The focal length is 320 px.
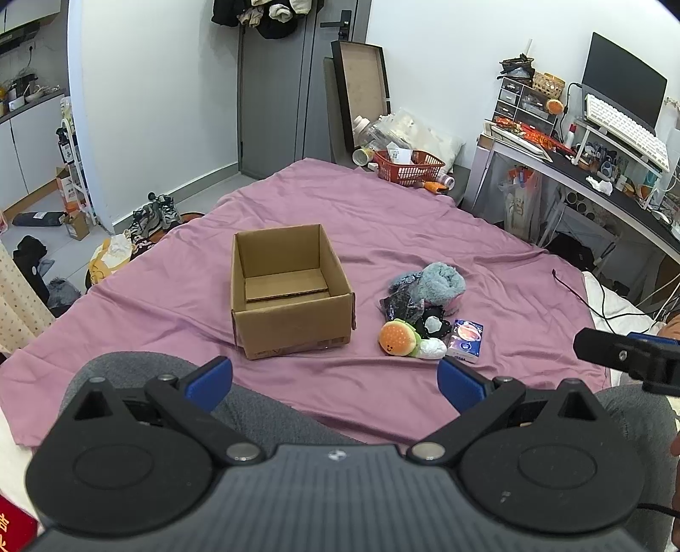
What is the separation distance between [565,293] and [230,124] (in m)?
1.792

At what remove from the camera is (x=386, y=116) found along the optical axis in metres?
1.140

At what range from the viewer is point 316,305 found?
1.226ft

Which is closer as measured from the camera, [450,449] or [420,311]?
[450,449]

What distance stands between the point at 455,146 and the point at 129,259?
1301 mm

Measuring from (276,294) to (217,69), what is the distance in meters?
1.487

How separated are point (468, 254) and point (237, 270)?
17.72 inches

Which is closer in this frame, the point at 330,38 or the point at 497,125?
the point at 497,125

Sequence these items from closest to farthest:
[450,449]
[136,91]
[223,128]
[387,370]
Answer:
[450,449] < [387,370] < [136,91] < [223,128]

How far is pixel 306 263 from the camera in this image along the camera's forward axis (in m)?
0.561

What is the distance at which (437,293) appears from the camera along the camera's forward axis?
1.539 ft

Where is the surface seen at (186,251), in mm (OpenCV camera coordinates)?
(-296, -65, 576)

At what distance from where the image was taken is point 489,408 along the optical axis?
0.240 feet

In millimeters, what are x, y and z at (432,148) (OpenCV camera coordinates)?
(354, -496, 1046)

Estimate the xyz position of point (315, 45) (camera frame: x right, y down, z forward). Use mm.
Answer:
(-95, -1094, 1146)

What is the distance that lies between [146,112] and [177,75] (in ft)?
0.784

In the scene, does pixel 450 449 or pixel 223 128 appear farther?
pixel 223 128

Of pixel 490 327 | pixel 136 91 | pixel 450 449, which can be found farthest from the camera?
pixel 136 91

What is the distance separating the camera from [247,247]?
0.515m

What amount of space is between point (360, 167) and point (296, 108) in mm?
667

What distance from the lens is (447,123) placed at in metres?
1.093

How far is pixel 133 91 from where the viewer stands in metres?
1.002

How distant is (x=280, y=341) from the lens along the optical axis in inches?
15.67
